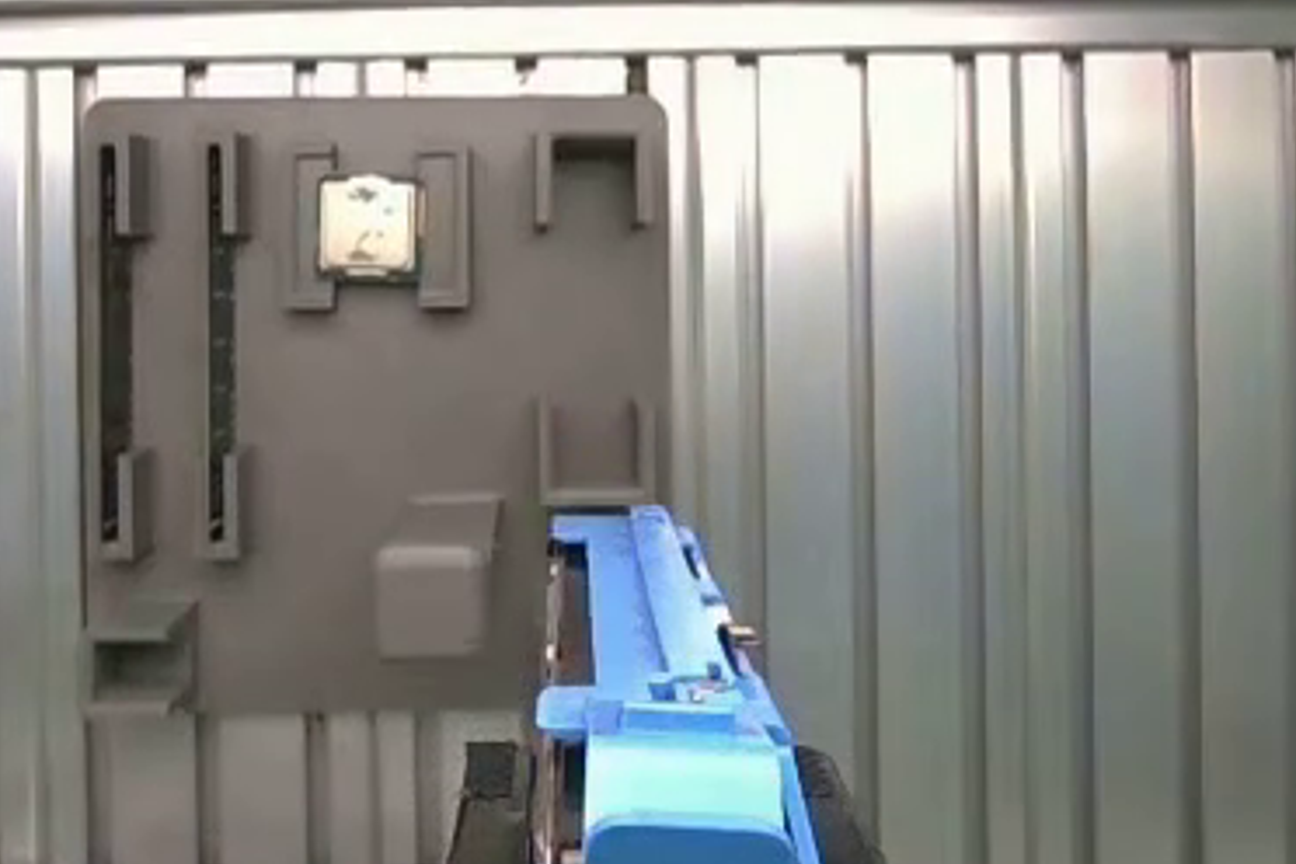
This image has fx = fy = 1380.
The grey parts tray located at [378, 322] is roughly 199 mm across.
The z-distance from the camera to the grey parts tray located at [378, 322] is 488 mm.
